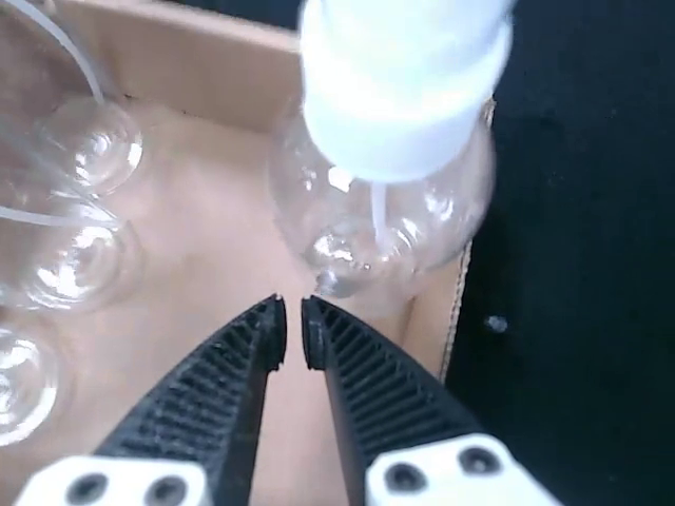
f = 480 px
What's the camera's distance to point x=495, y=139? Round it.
17 centimetres
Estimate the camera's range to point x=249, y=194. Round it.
17 centimetres
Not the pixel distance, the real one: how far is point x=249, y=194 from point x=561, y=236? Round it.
11 centimetres
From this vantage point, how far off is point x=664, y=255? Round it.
16 centimetres
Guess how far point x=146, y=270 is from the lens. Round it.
16 centimetres
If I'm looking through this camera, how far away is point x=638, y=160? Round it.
17 centimetres
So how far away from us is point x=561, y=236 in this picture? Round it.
16 centimetres
